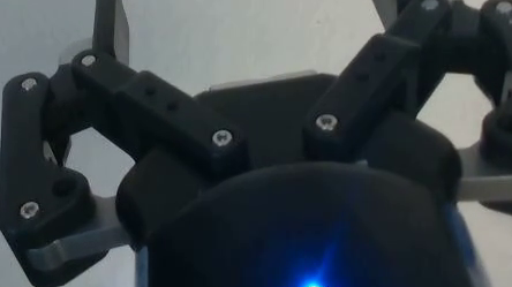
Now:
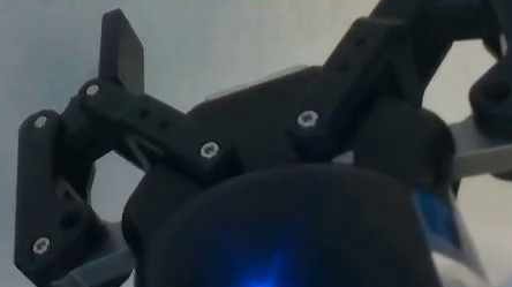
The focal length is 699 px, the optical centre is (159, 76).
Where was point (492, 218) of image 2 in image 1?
[467, 129]
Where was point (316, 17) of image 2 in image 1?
out of view
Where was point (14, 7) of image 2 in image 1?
out of view
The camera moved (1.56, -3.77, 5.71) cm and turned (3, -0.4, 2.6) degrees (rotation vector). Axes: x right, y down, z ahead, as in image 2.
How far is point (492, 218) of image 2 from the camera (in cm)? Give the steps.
Match in image 1: (467, 129)
Lens distortion: small
Corrected for the turn = (467, 129) rotated by (-3, 0.4, -2.6) degrees = (477, 152)
Shift in y = 152 - 218 = -66 px
Pixels from centre = 152 - 76 = 76 px
Depth = (focal length * move down - pixels from centre * move ahead) / shift = (699 * (-3.77) - 76 * 5.71) / (-66) = (-2635.23 - 433.96) / (-66) = -3069.19 / (-66) = 46.5 cm
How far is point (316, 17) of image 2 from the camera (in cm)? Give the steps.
Match in image 1: out of view, so can't triangulate
Depth ≈ 37.4 cm
